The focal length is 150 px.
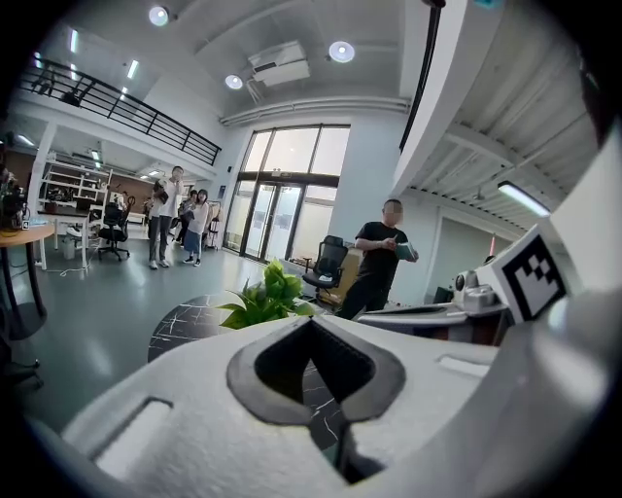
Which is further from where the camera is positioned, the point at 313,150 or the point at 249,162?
the point at 249,162

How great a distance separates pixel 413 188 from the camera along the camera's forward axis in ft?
9.026

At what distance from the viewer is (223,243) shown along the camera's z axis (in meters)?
4.816

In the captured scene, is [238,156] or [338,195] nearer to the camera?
[338,195]

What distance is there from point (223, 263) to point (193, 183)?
14.376 feet

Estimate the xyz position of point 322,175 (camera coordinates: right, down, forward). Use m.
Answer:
(0.322, -1.910, 3.710)

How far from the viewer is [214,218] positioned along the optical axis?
405.8 cm

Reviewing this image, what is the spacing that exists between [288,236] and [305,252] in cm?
68.8

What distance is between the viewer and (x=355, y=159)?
317.2cm

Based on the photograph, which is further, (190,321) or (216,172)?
(216,172)

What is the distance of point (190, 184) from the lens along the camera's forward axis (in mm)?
4909

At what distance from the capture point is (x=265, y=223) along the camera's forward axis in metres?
4.260

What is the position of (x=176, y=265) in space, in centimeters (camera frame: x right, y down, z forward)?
(-269.7, 37.5, 234.4)

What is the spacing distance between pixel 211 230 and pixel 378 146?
17.181ft

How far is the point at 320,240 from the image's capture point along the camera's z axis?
3.759 metres

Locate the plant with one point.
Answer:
(264, 298)

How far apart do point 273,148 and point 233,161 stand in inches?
58.85

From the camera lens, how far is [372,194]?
3.050m
